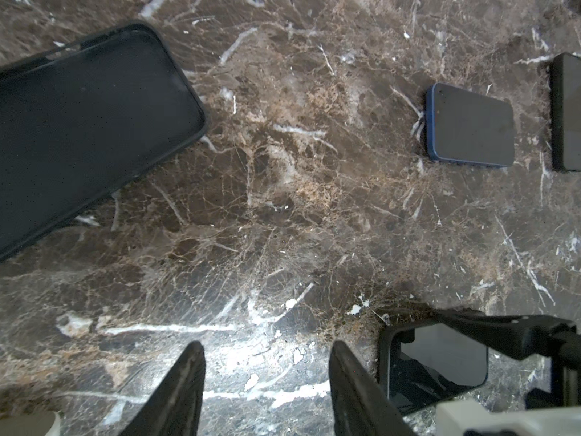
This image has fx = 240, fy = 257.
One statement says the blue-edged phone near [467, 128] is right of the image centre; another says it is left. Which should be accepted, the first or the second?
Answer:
the first
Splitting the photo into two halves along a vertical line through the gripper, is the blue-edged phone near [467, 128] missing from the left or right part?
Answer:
left
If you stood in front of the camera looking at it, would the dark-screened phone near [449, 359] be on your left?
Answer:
yes
